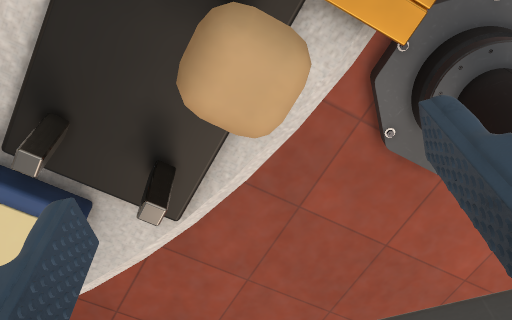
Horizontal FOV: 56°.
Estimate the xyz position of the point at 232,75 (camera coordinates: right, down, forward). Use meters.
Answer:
(-0.011, -0.038, 0.219)

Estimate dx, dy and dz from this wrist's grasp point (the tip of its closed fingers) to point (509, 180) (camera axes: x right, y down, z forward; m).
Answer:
(0.056, -0.001, -0.053)

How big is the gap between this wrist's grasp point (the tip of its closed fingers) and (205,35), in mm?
91

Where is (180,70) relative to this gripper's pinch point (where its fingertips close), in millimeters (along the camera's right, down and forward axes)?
(-34, -48, 78)

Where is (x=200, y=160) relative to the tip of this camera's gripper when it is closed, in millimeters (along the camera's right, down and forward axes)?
(-38, -5, 199)

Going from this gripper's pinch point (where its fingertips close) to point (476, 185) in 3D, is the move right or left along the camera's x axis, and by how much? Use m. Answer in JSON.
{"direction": "right", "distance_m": 0.053}

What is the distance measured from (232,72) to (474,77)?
93.4 cm

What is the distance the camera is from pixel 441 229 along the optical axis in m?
1.386

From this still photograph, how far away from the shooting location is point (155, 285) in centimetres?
145.6

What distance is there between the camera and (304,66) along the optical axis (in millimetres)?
226

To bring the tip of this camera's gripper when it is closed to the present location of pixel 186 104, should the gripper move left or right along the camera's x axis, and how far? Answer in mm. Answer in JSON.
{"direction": "left", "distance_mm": 31}

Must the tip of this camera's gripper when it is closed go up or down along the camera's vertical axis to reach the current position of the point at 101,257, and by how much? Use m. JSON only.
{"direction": "down", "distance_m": 0.077}

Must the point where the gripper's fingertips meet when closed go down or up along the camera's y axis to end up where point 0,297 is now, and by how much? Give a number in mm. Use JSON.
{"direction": "down", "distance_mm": 28}

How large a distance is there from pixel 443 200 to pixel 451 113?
4.263 feet

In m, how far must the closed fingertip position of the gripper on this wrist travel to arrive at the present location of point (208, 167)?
0.206

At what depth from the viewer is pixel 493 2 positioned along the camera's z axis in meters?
1.032

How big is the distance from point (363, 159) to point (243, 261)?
18.28 inches

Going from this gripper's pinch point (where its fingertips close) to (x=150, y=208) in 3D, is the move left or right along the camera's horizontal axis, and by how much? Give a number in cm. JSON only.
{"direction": "left", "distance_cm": 6.4}

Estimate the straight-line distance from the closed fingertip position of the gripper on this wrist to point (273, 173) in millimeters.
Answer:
1124

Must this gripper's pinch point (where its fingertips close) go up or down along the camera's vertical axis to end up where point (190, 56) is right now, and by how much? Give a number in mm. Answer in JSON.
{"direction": "up", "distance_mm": 53}
